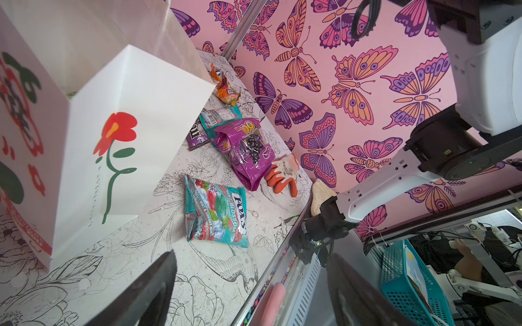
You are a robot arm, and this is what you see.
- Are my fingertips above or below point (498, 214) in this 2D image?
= below
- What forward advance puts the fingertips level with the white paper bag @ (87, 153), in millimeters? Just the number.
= 41
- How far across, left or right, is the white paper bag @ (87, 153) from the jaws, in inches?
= 4 to the left
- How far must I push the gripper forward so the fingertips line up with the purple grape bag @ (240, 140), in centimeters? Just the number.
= 37
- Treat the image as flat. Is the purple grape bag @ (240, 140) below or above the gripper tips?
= above
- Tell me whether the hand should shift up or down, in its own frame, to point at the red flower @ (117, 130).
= up
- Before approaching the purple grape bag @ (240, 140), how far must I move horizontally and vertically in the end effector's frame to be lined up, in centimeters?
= 3 to the left; 8 down
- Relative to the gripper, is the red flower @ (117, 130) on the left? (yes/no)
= yes
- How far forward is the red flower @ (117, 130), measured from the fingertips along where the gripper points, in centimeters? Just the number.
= 7
